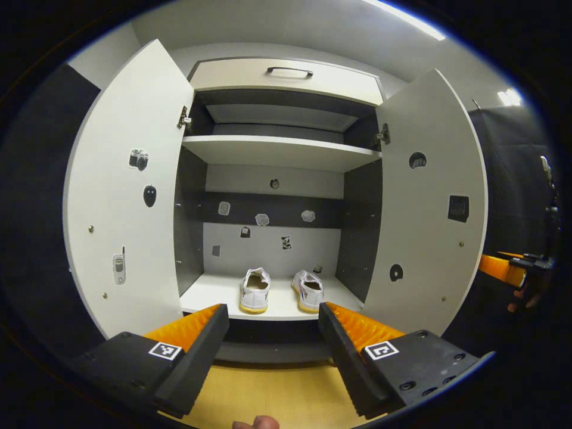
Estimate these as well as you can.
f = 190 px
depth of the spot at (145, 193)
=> 245 millimetres
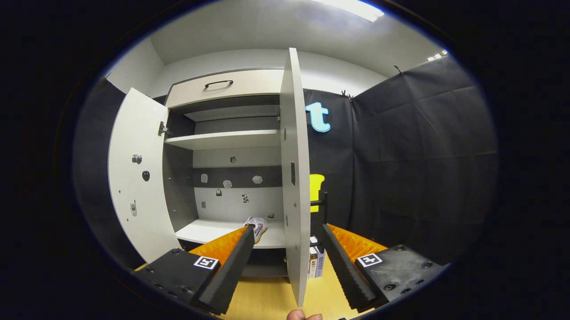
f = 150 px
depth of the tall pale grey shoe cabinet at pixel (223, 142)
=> 546 millimetres
